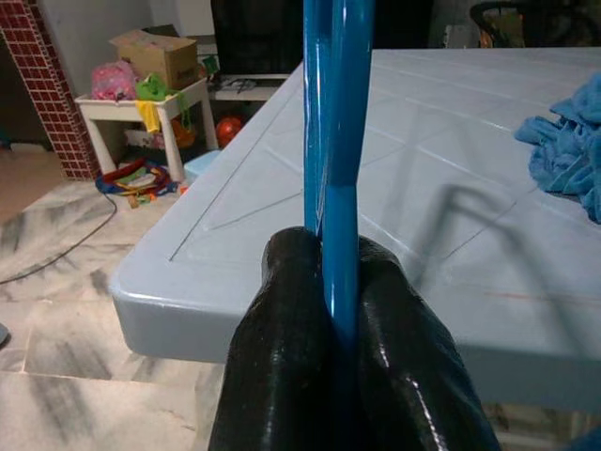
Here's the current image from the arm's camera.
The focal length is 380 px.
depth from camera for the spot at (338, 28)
around 6.8 centimetres
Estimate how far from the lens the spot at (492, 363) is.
around 16.0 centimetres
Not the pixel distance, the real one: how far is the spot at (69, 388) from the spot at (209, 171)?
around 96.2 centimetres
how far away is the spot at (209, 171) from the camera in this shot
around 30.4 centimetres
